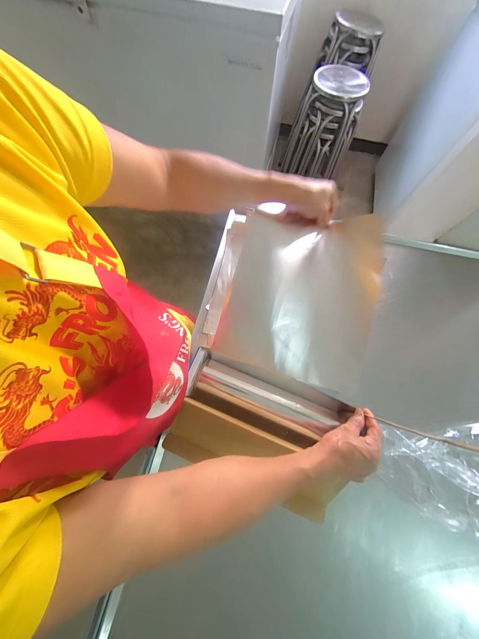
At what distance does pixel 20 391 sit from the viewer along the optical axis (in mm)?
157

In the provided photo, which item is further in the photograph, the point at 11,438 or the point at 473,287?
the point at 473,287

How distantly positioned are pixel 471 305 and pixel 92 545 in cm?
88.0

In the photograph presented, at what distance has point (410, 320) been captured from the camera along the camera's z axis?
58.4 cm

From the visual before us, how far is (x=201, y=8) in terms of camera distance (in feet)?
2.39

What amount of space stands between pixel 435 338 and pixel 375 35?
5.227 feet

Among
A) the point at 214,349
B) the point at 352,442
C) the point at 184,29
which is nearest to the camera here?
the point at 352,442

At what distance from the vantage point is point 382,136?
1599mm

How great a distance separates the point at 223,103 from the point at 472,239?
3.906ft

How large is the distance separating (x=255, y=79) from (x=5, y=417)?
1298 mm

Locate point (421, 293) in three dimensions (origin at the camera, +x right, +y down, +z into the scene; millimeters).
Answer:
(503, -71, 595)

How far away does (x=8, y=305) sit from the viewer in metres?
0.15

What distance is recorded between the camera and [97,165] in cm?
22.8

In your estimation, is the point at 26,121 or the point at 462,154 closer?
the point at 26,121

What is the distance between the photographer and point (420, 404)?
0.52m

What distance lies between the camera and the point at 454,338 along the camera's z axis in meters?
0.56

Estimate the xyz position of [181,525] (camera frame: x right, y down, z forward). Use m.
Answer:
(-0.063, 0.224, 0.235)

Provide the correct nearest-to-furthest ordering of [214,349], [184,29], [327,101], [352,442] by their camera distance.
[352,442], [214,349], [184,29], [327,101]

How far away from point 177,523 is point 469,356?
2.385 ft

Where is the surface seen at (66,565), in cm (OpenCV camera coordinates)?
(-13.5, 19.2, 16.8)

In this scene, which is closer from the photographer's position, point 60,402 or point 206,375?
point 60,402

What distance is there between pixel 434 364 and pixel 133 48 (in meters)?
1.51

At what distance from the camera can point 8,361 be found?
0.14m
